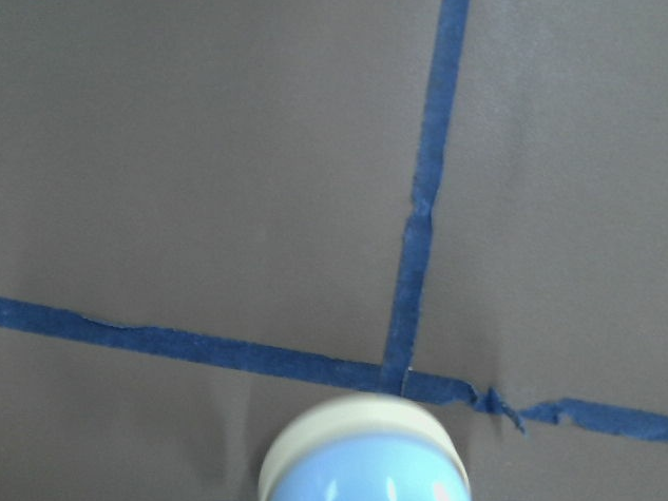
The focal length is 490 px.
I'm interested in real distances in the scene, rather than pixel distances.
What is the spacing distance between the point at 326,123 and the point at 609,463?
156mm

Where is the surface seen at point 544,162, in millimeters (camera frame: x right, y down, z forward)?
(75, -31, 176)

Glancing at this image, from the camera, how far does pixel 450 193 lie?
174mm

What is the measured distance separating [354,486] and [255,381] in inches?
2.09

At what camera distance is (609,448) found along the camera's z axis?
6.76 inches

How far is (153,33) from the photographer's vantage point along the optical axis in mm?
175

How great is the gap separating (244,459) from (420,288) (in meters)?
0.084

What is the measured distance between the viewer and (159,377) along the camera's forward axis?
6.63 inches

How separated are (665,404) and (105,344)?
7.78 inches

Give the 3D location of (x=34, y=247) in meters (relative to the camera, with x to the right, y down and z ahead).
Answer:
(-0.104, -0.001, 0.170)

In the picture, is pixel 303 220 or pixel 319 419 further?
pixel 303 220

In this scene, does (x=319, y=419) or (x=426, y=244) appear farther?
(x=426, y=244)

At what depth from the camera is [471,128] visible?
17.6 centimetres

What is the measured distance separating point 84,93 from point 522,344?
0.178m

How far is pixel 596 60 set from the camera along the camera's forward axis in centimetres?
17.9

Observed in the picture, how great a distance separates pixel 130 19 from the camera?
6.90 inches

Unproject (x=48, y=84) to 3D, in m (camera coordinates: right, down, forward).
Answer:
(-0.101, -0.059, 0.173)

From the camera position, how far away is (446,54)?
0.177 metres

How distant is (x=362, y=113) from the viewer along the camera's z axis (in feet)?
0.574

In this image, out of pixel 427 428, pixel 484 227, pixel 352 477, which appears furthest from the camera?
pixel 484 227

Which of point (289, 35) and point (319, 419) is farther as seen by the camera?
point (289, 35)

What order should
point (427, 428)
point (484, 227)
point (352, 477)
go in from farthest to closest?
point (484, 227), point (427, 428), point (352, 477)

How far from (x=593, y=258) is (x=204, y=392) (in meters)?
0.145
